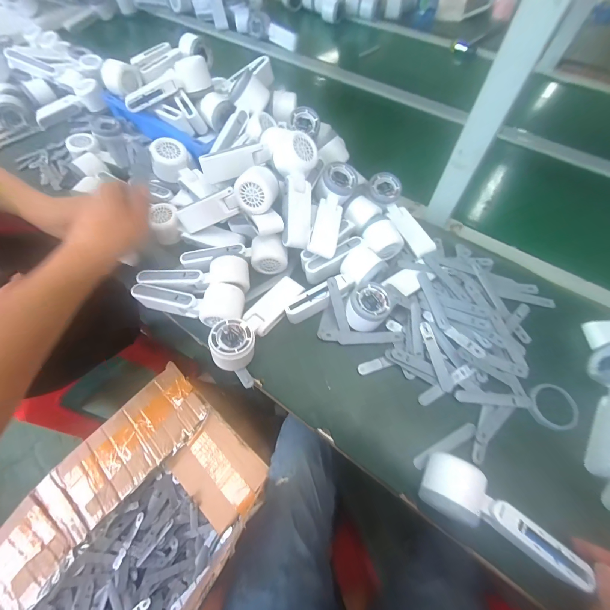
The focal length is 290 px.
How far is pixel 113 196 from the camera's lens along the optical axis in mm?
329

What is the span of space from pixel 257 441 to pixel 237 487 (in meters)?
0.088

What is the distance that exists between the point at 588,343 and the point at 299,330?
0.415 m

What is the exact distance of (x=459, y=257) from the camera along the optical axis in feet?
1.541

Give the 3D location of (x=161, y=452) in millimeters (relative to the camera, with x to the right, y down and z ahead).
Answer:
(-282, 290, 566)

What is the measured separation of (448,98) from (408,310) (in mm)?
850

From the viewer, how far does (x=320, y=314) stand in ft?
1.448

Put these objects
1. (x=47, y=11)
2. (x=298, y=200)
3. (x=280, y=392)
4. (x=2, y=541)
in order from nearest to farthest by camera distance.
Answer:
(x=280, y=392) → (x=298, y=200) → (x=2, y=541) → (x=47, y=11)

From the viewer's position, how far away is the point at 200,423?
574 millimetres

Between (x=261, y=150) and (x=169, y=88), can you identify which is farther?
(x=169, y=88)

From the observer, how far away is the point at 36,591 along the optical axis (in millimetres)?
481

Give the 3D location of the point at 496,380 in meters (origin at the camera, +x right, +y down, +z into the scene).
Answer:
(0.257, 0.101, 0.387)

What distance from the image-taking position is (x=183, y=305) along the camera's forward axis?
1.341 feet

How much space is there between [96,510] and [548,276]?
89.2 centimetres

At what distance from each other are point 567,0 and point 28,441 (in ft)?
5.377

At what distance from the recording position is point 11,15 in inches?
35.15

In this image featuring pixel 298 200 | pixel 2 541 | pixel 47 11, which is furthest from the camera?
pixel 47 11

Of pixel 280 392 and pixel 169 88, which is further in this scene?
pixel 169 88

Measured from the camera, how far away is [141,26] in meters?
1.007

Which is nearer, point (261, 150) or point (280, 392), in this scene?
point (280, 392)

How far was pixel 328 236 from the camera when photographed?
0.433 metres

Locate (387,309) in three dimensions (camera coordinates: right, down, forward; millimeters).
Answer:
(113, 6, 393)

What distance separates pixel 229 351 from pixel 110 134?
0.569 metres
